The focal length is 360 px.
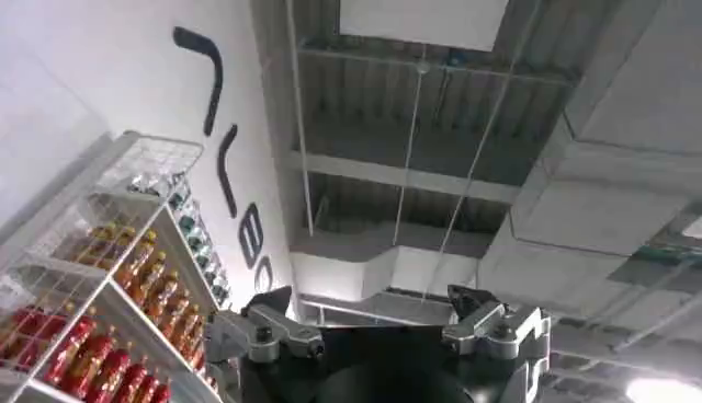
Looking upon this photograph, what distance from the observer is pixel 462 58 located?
2.126 metres
